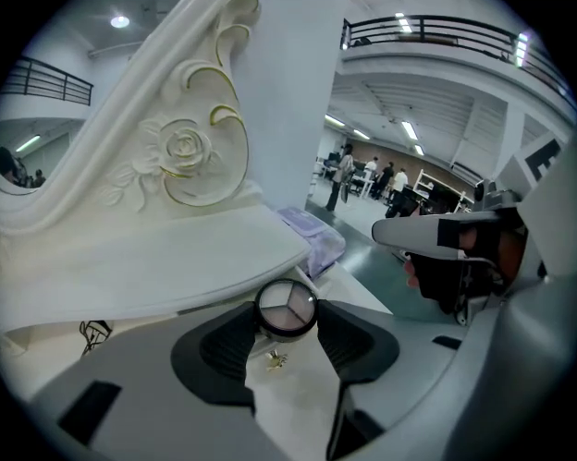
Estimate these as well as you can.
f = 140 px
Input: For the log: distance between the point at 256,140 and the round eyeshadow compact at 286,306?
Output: 24 cm
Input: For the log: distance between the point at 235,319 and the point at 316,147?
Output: 34 cm
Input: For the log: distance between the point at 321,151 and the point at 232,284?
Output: 476 cm
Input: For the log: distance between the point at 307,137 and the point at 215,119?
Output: 19 cm
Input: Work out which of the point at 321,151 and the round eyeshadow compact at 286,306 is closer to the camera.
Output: the round eyeshadow compact at 286,306
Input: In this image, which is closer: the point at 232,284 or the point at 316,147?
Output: the point at 232,284
